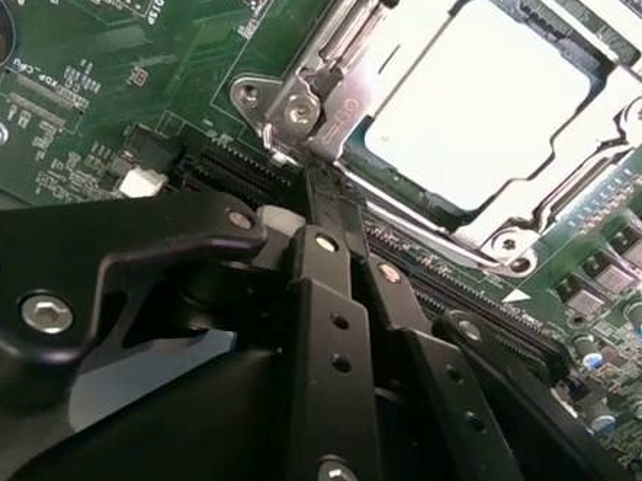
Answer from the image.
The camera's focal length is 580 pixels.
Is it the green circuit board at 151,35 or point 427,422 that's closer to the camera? Point 427,422.
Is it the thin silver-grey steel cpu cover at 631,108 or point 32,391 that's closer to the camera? Point 32,391.
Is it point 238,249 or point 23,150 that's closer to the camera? Point 238,249.
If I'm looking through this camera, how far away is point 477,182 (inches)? About 6.0 in.
